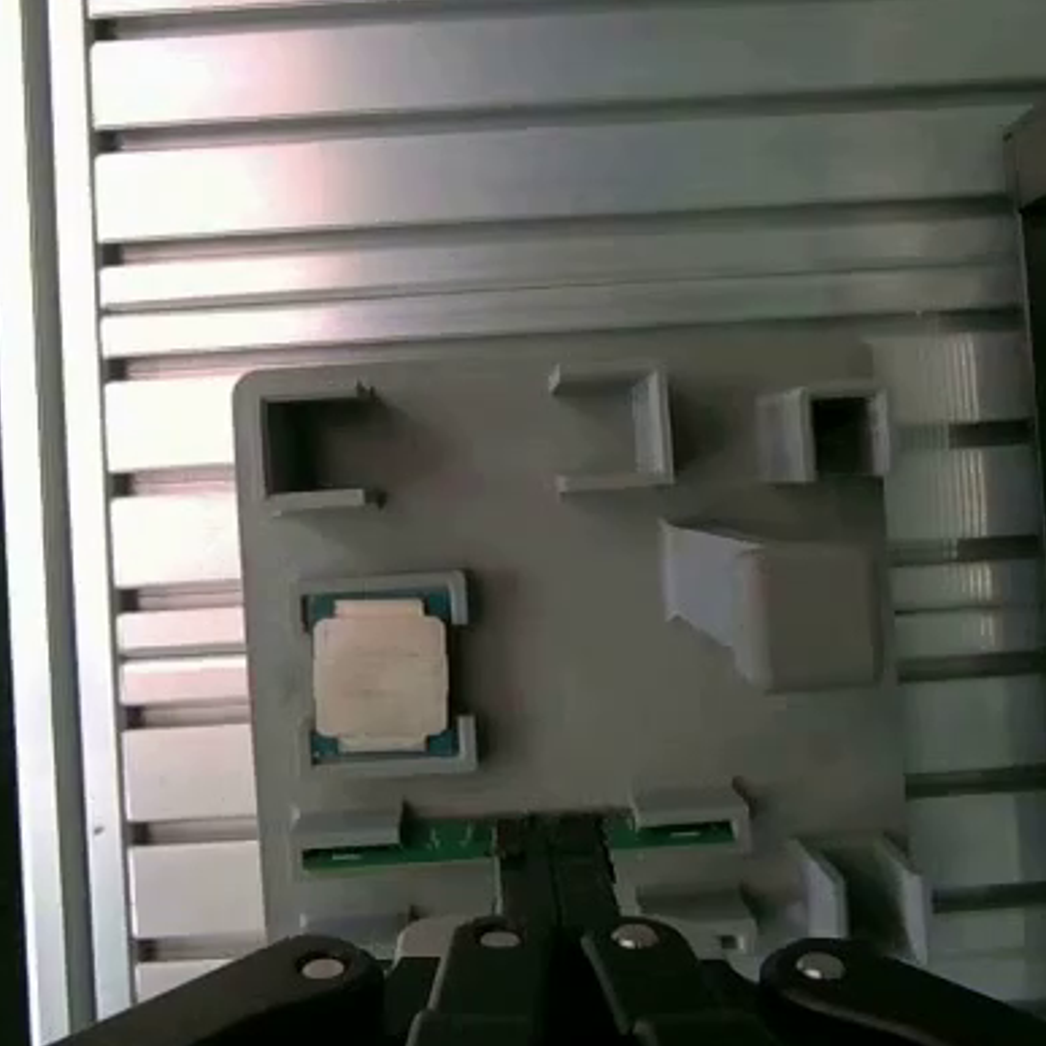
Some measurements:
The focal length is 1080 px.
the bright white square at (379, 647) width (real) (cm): 4
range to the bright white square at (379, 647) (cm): 35
